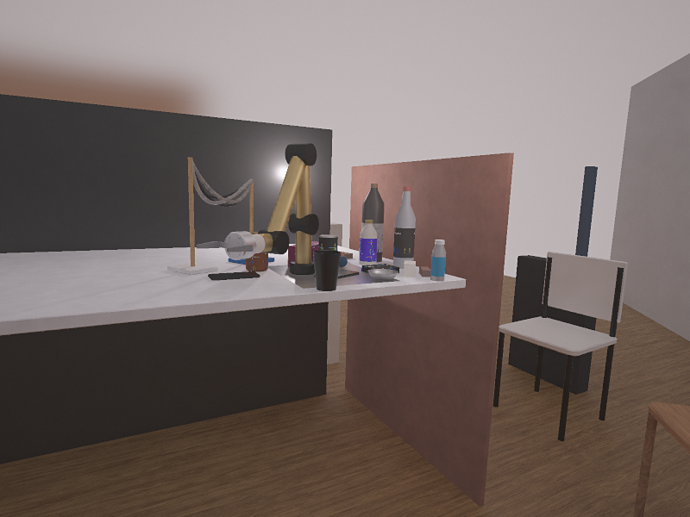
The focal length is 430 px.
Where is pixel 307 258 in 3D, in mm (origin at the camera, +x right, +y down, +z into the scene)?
(-124, -1, 1411)

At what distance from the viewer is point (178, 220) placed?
195.1 centimetres

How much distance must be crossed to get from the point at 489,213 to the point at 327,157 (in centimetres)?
103.5

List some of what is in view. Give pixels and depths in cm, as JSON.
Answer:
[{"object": "bottle", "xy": [438, 261], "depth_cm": 135.1}, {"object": "bowl", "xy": [383, 276], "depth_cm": 132.4}]

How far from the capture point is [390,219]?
2038 millimetres

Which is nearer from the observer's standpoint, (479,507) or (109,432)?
(479,507)

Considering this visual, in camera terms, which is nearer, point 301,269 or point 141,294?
point 141,294

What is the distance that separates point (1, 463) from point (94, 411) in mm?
373

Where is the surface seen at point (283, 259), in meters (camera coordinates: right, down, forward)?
(-0.247, 0.005, 1.705)

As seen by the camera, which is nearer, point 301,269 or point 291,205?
point 291,205

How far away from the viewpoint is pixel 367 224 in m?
1.621

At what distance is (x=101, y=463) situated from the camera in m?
1.790

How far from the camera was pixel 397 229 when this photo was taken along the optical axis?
156.9cm

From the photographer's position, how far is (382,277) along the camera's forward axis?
4.353 ft

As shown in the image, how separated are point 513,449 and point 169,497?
1.487 m

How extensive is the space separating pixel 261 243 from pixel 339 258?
221mm

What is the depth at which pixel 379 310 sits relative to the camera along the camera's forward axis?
216.4 centimetres

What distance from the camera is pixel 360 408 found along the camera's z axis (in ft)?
7.564
